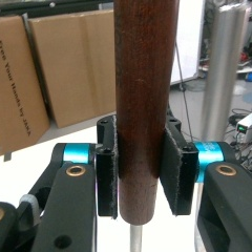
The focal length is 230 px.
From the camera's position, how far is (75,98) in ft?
6.398

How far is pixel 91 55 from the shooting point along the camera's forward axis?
1878mm

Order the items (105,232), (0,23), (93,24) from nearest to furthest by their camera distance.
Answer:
1. (105,232)
2. (0,23)
3. (93,24)

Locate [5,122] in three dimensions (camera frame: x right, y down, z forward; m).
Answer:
(-0.800, -0.025, 1.469)

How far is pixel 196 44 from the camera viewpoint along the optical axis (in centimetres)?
244.2

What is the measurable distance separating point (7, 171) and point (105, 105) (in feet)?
5.278

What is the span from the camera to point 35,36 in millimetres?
1593

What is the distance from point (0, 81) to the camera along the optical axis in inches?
54.87

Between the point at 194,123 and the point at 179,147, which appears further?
the point at 194,123

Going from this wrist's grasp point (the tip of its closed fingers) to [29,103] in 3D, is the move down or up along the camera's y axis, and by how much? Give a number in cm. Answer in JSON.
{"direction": "up", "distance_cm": 18.2}

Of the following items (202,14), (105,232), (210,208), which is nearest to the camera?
(210,208)

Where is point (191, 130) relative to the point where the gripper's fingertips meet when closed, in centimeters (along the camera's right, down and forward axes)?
(52.9, 3.0, 177.6)

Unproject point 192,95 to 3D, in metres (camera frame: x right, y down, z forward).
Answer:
(0.706, -0.330, 2.468)

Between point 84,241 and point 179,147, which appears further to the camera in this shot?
point 179,147

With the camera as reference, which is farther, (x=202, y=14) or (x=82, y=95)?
(x=202, y=14)

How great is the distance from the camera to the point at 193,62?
253.0 cm

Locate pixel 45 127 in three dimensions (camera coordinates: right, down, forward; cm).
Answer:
(-70.2, 1.4, 195.3)

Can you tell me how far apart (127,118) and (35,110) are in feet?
6.078

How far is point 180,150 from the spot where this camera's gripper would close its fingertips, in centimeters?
3.8

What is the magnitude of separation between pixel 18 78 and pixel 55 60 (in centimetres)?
31.9

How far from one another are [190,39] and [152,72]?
2525mm

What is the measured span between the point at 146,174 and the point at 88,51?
1889 millimetres

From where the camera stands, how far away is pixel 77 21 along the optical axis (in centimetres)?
170.7

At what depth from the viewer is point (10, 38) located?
4.748 feet

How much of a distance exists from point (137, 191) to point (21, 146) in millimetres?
1734

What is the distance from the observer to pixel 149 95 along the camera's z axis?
0.271 feet

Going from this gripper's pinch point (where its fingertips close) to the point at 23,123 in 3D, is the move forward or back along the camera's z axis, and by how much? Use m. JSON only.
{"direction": "forward", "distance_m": 1.537}
